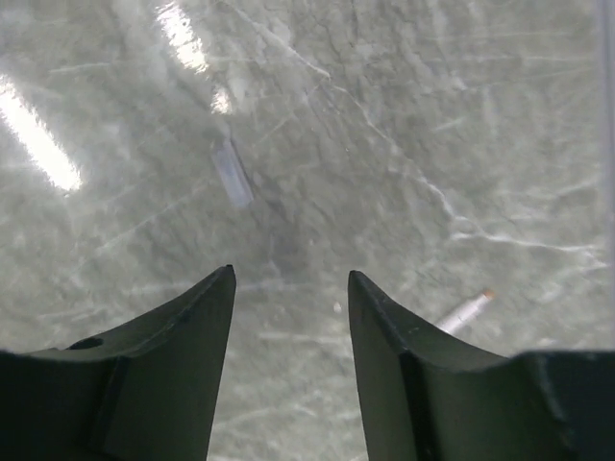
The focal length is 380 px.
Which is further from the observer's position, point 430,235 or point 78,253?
point 430,235

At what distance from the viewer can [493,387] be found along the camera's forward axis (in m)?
0.041

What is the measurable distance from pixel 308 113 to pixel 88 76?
130 millimetres

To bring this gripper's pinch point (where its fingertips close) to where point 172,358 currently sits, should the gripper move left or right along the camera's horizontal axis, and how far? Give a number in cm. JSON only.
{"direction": "left", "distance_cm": 2.4}

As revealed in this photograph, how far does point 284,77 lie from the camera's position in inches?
9.32

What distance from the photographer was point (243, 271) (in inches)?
10.78

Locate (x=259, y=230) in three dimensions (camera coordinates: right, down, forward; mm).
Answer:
(-33, -1, 267)

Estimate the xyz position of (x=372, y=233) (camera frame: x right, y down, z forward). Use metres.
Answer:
(0.052, 0.001, 0.294)

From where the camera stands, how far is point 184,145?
0.767 ft

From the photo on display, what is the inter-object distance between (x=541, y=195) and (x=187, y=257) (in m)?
0.303

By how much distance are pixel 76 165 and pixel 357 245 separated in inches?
7.77

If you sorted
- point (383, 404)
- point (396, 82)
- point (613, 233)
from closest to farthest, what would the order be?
point (383, 404)
point (396, 82)
point (613, 233)

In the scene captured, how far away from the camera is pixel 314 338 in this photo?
0.312 m

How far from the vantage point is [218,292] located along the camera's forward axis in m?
0.126

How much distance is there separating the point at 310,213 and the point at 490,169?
155 mm

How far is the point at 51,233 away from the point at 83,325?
0.067 metres

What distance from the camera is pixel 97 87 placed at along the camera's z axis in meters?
0.210

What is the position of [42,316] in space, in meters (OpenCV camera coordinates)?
(-0.173, 0.055, 0.244)

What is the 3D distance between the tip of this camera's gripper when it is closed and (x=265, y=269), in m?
0.131

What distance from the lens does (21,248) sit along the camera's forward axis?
0.745 ft

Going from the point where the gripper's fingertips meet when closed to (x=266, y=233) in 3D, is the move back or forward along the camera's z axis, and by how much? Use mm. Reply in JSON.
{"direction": "forward", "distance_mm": 120}

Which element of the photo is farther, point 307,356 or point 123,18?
point 307,356

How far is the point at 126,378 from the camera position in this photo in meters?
0.063

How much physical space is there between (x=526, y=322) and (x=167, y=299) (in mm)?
347

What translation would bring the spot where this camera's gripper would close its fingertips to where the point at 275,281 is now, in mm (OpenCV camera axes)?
(-17, 19, 135)

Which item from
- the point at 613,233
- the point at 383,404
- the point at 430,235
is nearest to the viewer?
the point at 383,404

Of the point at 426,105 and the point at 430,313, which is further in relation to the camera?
the point at 430,313
